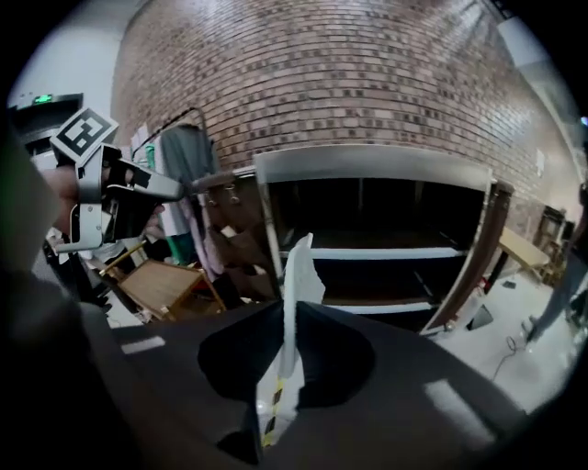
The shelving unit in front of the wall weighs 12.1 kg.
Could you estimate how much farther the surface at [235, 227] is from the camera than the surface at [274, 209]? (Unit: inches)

Relative to the camera, the surface at [235, 227] is deeper than the surface at [274, 209] by 2.5 inches.

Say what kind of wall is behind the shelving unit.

The shelving unit is in front of a brick wall.

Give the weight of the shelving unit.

12.1 kg

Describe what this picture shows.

A fisheye view of a room with a brick wall, a shelving unit with dark compartments, clothes hanging on a rack to the left, a hand-held gripper device, and part of a person at the right edge.

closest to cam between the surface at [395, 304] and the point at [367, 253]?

Comparing the surface at [395, 304] and the point at [367, 253], the smaller distance from the camera belongs to the point at [367, 253].

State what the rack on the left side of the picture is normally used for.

It is normally used for hanging clothes.

